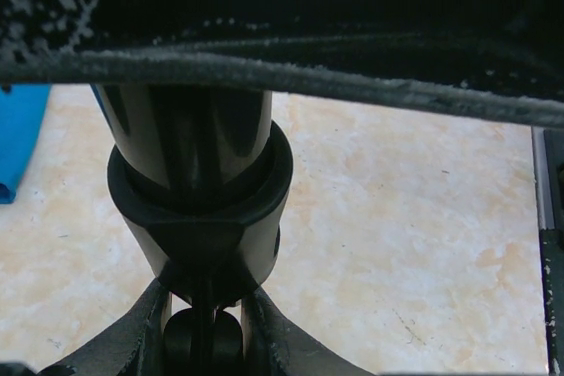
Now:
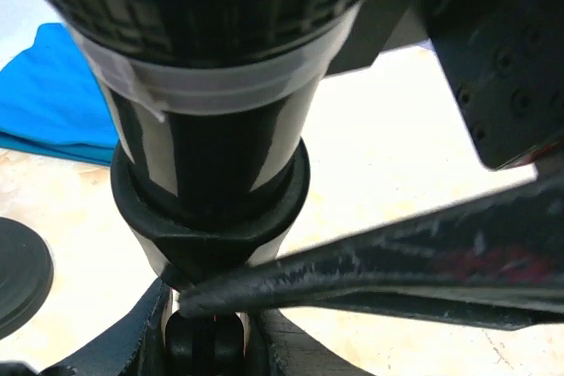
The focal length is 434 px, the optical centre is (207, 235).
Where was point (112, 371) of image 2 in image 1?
on the gripper
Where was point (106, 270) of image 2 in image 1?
out of view
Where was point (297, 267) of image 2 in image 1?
moved
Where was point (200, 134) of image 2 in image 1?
moved
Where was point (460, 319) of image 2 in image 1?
moved
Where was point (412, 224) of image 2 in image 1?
moved
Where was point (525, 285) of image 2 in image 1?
moved
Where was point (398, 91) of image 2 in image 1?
hidden
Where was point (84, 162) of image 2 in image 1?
out of view
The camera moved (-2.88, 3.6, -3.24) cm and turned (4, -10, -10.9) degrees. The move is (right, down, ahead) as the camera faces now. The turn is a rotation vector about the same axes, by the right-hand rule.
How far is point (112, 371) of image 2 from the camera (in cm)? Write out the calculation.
Same point in image 1: it moves with the camera, so can't triangulate
Depth ≈ 7.5 cm
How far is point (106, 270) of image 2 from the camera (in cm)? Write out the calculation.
Same point in image 1: out of view, so can't triangulate
Depth ≈ 33.1 cm
